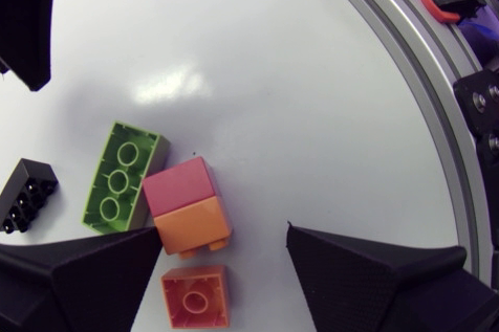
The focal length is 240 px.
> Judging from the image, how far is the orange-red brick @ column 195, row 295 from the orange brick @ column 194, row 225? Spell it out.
Four centimetres
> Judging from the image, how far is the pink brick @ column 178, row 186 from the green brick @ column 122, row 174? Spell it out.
Four centimetres
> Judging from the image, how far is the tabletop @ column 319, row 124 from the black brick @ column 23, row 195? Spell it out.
Twenty centimetres
